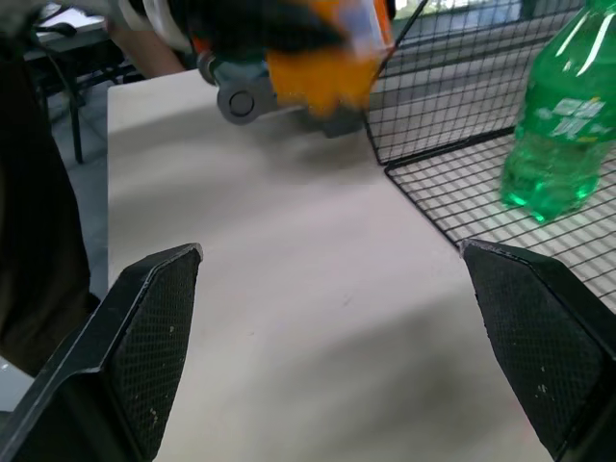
- how far is it the surface at x=274, y=187 to the surface at x=111, y=168
Round it.
- 7 in.
- how far is it the surface at x=431, y=162 to the surface at x=533, y=246
Round it.
- 5 in.
- how far is it the surface at x=600, y=58 to the surface at x=165, y=235
Round it.
- 12 in.
- camera to the surface at x=600, y=58 distance pls
Round it.
- 8 in.
- Is the surface at x=409, y=228 or is the surface at x=111, y=168 the farther one from the camera?
- The surface at x=111, y=168.
- I'm checking: the surface at x=274, y=187 further than 19 in from the camera?
- No.
- i need the depth for the surface at x=165, y=235
Round it.
- 11 in.
